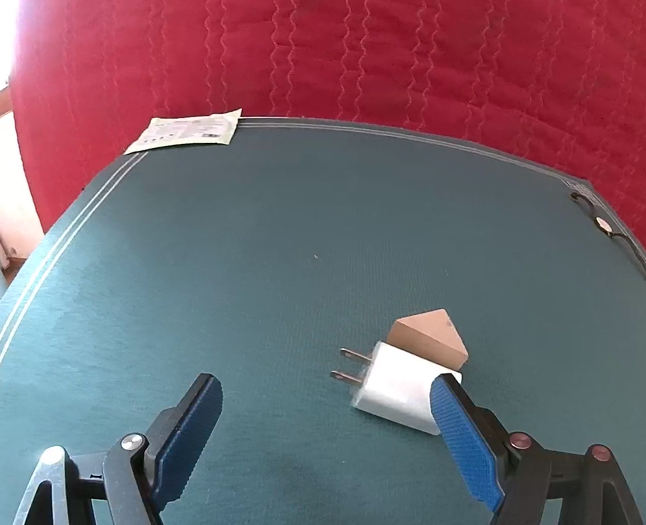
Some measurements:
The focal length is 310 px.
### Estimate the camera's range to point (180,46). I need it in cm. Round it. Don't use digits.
Thirty-five centimetres.

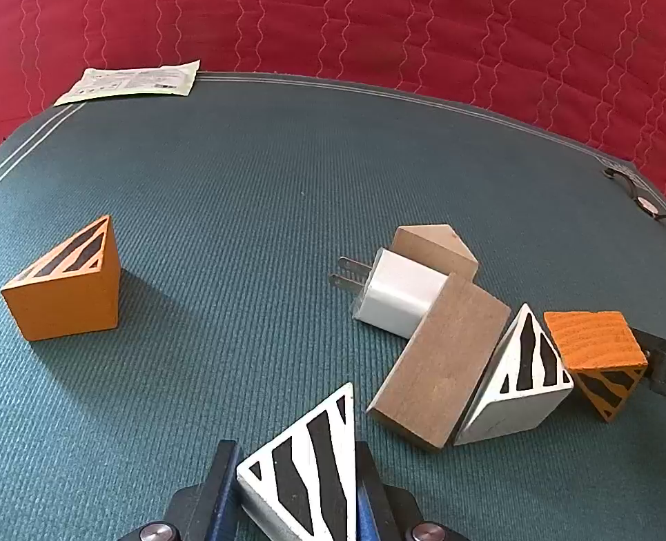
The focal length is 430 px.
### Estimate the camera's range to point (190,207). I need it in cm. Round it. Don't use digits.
Twenty-two centimetres.

